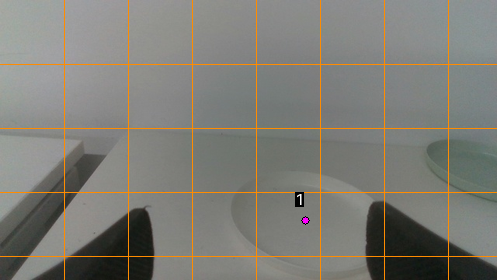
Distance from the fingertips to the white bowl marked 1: 33.0 cm.
